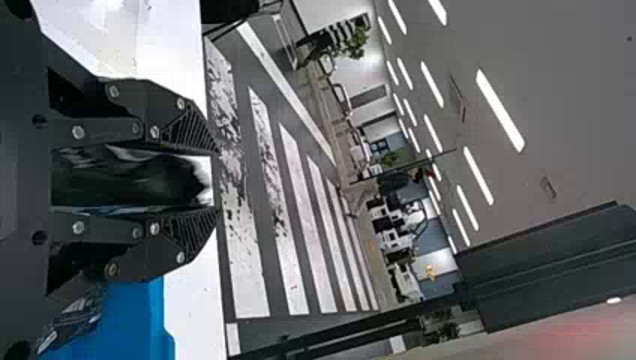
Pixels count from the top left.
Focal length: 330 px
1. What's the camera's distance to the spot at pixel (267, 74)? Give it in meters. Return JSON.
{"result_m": 4.43}
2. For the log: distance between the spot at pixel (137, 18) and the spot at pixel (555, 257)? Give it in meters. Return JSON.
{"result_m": 1.55}
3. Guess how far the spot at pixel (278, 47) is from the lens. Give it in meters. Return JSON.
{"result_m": 5.81}
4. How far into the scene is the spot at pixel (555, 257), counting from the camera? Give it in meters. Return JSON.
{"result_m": 1.29}
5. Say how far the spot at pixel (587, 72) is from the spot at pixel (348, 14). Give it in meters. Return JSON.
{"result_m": 6.21}
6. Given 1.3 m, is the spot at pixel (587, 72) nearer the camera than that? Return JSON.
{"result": false}
